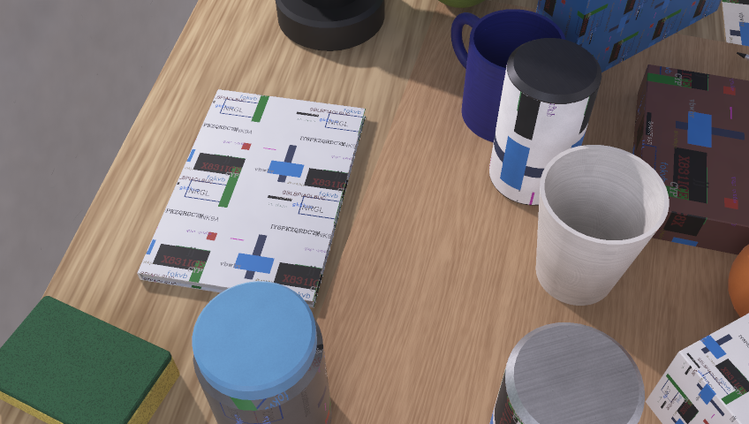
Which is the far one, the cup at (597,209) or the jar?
cup

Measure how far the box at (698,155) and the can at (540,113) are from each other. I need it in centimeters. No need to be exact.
16

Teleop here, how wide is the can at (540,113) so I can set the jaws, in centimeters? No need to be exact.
6

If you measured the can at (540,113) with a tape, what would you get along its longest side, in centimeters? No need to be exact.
13

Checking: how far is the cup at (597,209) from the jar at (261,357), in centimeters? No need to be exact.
28

